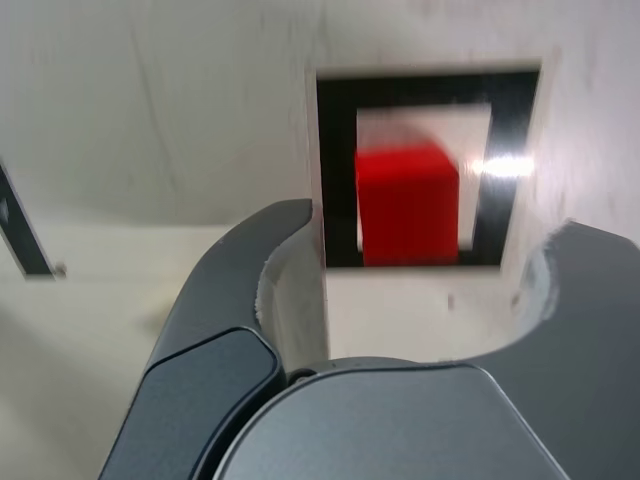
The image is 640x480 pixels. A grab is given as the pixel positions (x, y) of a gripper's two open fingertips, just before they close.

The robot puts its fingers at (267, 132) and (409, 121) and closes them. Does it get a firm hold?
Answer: No

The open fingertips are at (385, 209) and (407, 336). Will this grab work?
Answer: No

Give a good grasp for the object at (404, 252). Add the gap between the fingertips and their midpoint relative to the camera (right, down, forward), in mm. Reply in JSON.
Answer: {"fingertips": [[335, 199], [469, 186]], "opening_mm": 64, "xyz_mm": [41, -23, 188]}

